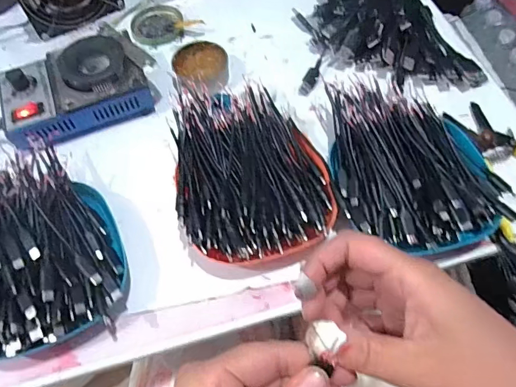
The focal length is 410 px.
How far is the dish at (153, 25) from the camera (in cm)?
53.9
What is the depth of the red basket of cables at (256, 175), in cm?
38.8
